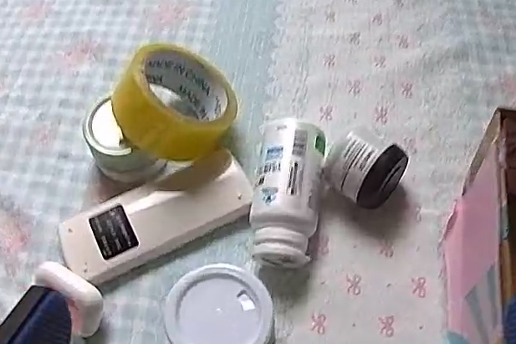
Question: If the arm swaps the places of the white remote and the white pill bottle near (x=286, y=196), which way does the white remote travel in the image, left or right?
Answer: right

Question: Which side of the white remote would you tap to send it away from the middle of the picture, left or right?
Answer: right

